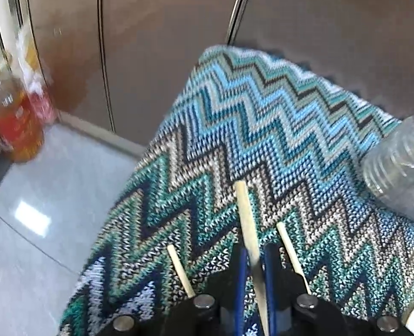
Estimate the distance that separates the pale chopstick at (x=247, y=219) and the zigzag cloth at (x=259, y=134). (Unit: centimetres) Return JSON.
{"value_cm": 15.1}
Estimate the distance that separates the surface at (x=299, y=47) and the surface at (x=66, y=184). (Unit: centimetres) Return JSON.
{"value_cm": 69.2}
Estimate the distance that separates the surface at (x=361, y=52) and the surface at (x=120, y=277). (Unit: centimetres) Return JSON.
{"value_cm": 37.3}
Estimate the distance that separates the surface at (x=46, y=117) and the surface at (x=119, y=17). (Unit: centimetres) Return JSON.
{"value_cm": 50.8}
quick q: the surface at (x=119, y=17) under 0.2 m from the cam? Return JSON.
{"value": false}
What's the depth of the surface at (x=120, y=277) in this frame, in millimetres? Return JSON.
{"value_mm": 171}
